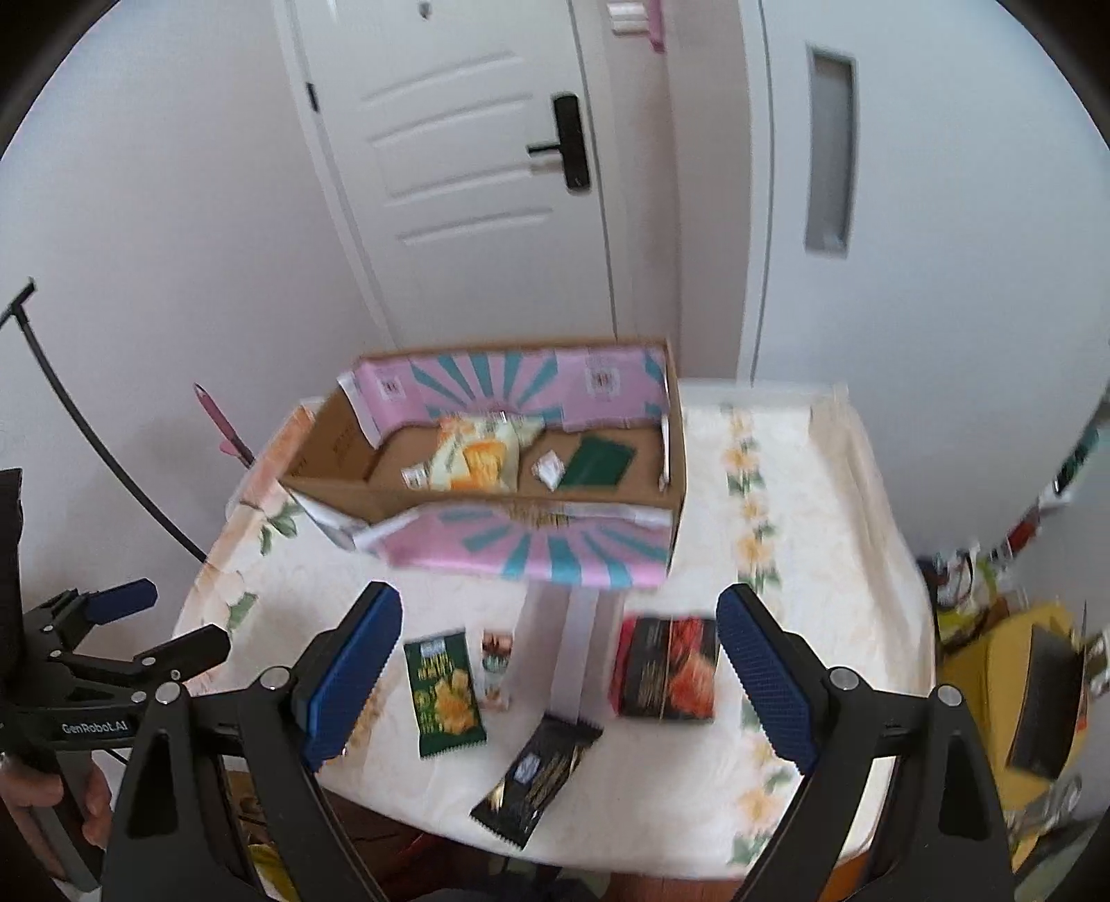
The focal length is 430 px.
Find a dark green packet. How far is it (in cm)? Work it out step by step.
Pixel: (601, 462)
Edges: (571, 457), (621, 478)
Apparent span = √((621 - 571)² + (478 - 457)²) = 54 px
Actual span ≈ 4.9 cm
Distance from the camera = focal length · actual span / apparent span = 430 · 4.9 / 54 = 39.0 cm
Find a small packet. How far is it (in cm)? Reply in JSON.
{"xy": [497, 660], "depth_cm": 27.6}
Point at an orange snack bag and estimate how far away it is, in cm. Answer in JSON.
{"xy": [476, 458], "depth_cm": 34.8}
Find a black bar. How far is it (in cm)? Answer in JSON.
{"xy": [538, 774], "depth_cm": 21.7}
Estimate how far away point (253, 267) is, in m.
0.777
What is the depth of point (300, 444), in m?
0.327
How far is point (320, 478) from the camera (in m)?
0.347
